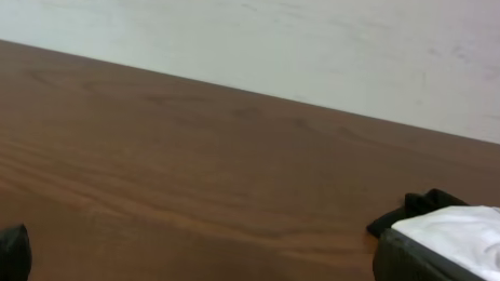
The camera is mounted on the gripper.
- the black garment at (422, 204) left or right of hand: right
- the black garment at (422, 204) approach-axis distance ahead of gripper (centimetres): 23
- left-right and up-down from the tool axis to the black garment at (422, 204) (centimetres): right 23 / down 16
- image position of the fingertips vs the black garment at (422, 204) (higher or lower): lower
